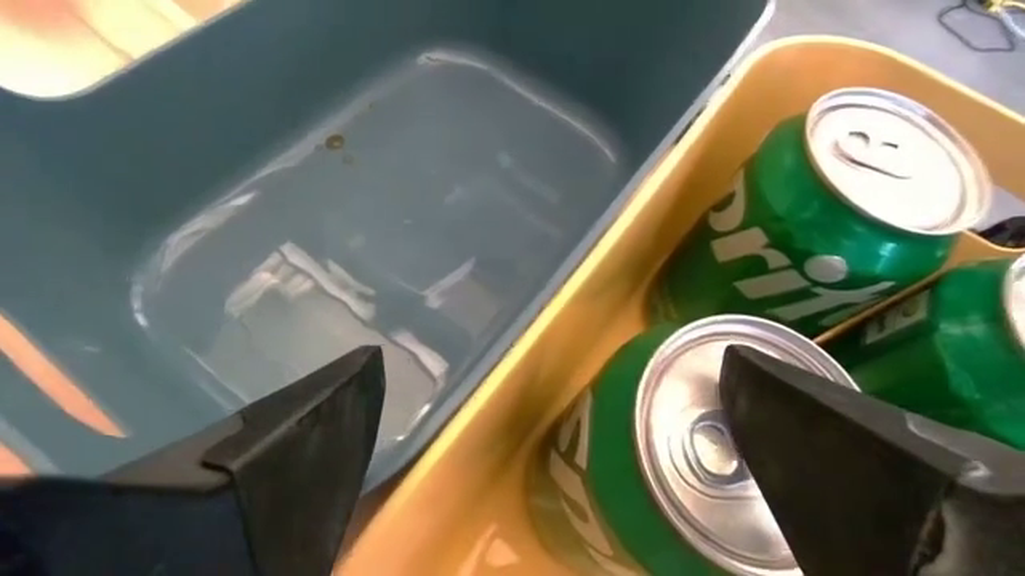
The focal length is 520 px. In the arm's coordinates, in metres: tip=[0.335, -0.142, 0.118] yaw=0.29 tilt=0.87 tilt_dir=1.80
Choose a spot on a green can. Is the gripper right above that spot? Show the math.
Green can: pixel (713, 424)
Where the gripper would land: (514, 470)
Gap right in the image ≈ 0.034 m
Gap up in the image ≈ -0.008 m (measured parallel to the ground, though from here the point appears above the landing spot)
Image right, in the arm's axes = (cos(yaw), sin(yaw)) = (cos(0.29), sin(0.29)) = (0.958, 0.286)
Image up, in the arm's axes = (-sin(yaw), cos(yaw)) = (-0.286, 0.958)
Move = gap right × image right + gap up × image up = 0.034 × (0.958, 0.286) + (-0.008) × (-0.286, 0.958) = (0.035, 0.002) m
New position = tip + move = (0.335, -0.142) + (0.035, 0.002) = (0.370, -0.140) m
Length of the move = √(0.035² + 0.002²) = 0.035 m
Lined up (within 0.02 m)? 0.035 ≥ 0.02, so no
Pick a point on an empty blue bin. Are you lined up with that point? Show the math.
Empty blue bin: pixel (399, 240)
Where the gripper would land: (514, 470)
Gap right in the image ≈ -0.058 m
Gap up in the image ≈ 0.110 m
Image right, in the arm's axes = (cos(yaw), sin(yaw)) = (cos(0.29), sin(0.29)) = (0.958, 0.286)
Image up, in the arm's axes = (-sin(yaw), cos(yaw)) = (-0.286, 0.958)
Move = gap right × image right + gap up × image up = -0.058 × (0.958, 0.286) + 0.110 × (-0.286, 0.958) = (-0.087, 0.089) m
New position = tip + move = (0.335, -0.142) + (-0.087, 0.089) = (0.248, -0.053) m
Length of the move = √((-0.087)² + 0.089²) = 0.124 m
Lined up (within 0.02 m)? 0.124 ≥ 0.02, so no
